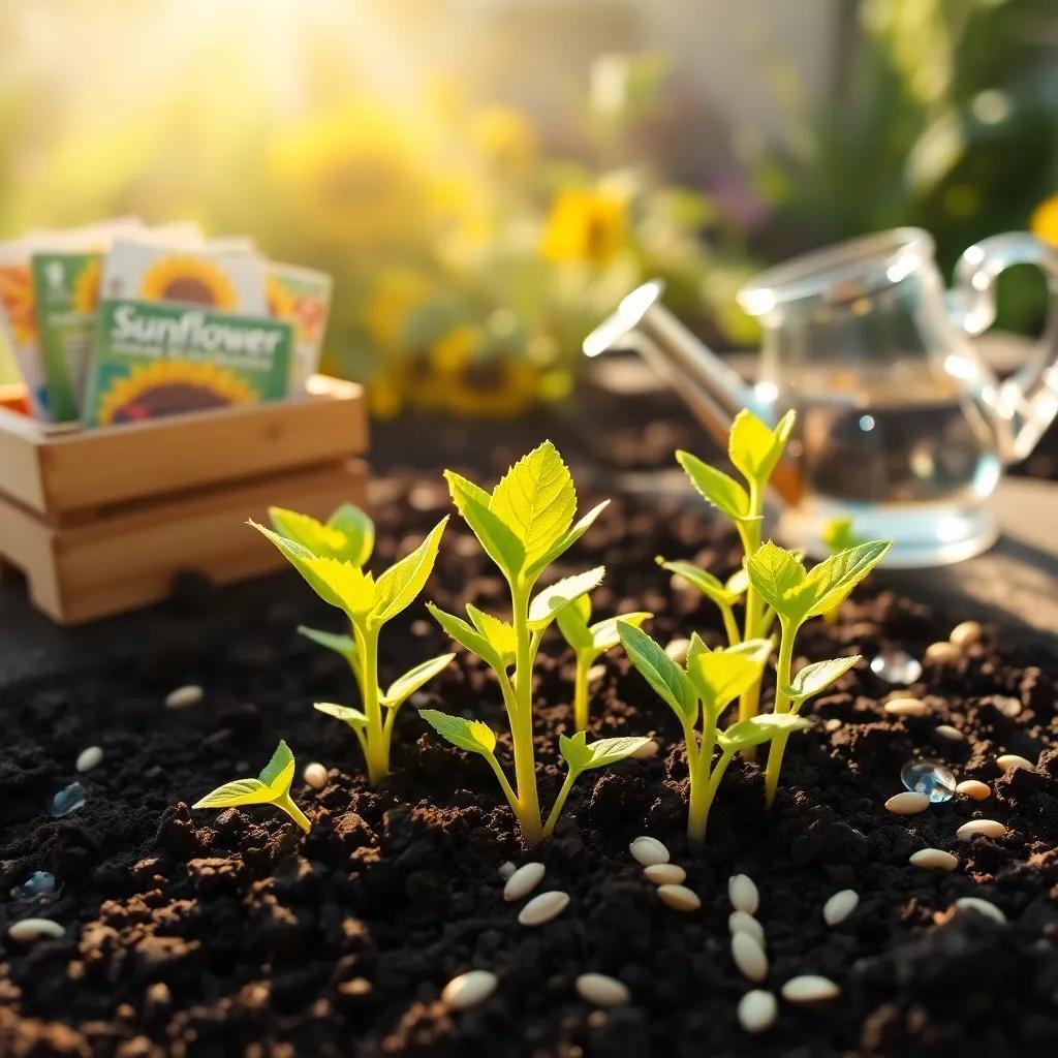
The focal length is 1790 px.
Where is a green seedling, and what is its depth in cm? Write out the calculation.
Position in the image: (516, 645)
Edges: (522, 460), (528, 844)
Apparent size = √((528 − 522)² + (844 − 460)²) = 384 px
Real size ≈ 11.2 cm
Distance from the camera = focal length × real size / apparent size = 1790 × 11.2 / 384 = 52.2 cm
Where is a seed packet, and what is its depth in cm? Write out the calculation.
Position in the image: (181, 360)
Edges: (92, 366), (289, 353)
Apparent size = √((289 − 92)² + (366 − 353)²) = 197 px
Real size ≈ 8.2 cm
Distance from the camera = focal length × real size / apparent size = 1790 × 8.2 / 197 = 74.5 cm
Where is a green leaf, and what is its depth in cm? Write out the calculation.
Position in the image: (536, 499)
Edges: (530, 561), (543, 441)
Apparent size = √((543 − 530)² + (561 − 441)²) = 121 px
Real size ≈ 3.5 cm
Distance from the camera = focal length × real size / apparent size = 1790 × 3.5 / 121 = 51.8 cm
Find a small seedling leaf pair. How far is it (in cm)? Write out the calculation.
Position in the image: (261, 789)
Edges: (191, 805), (292, 781)
Apparent size = √((292 − 191)² + (805 − 781)²) = 104 px
Real size ≈ 3.0 cm
Distance from the camera = focal length × real size / apparent size = 1790 × 3.0 / 104 = 51.6 cm
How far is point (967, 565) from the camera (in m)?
0.76
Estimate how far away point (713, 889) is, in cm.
51.9
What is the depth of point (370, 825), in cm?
55.0
